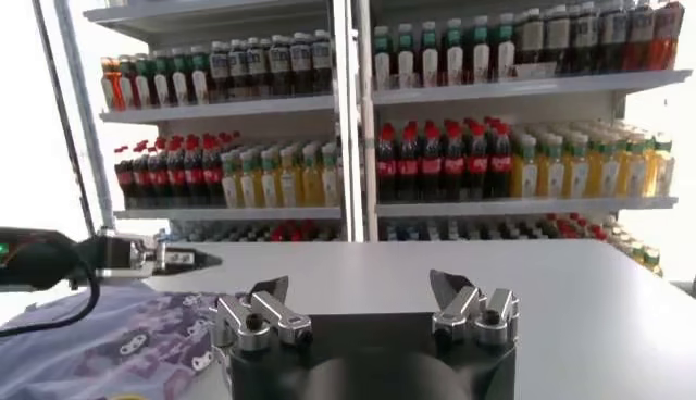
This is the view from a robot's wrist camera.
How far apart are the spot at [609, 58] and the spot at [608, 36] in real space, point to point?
approx. 59 millimetres
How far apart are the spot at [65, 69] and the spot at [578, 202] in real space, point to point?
approx. 2457 millimetres
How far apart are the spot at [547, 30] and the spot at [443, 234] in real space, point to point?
approx. 692 millimetres
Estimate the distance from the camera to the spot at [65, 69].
approx. 1906 millimetres
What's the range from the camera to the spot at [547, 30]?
approx. 1024 millimetres
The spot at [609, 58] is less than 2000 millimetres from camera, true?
yes
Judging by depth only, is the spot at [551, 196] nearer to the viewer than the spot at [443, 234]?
yes
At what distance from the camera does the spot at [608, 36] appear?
approx. 1001 millimetres
